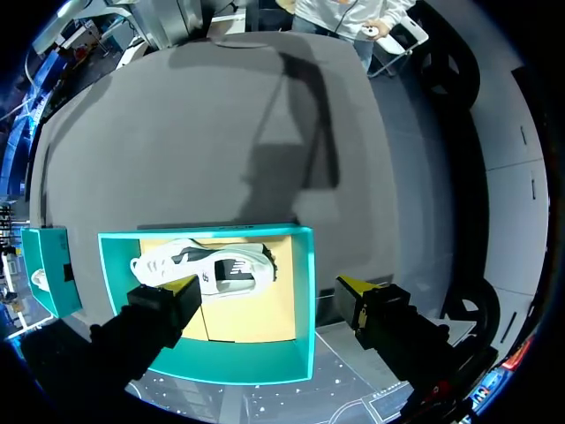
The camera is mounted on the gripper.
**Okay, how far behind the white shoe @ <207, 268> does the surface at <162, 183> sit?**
Something like 101 millimeters.

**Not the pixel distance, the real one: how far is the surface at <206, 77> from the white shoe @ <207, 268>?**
Around 469 millimeters.

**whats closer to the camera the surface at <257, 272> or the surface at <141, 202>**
The surface at <257, 272> is the nearer one.

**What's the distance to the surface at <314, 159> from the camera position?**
I'd say 397 millimeters.

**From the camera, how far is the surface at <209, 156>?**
It's about 378 millimeters away.

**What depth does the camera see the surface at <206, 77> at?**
Approximately 380 millimeters.

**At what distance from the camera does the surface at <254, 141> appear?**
Around 387 millimeters.

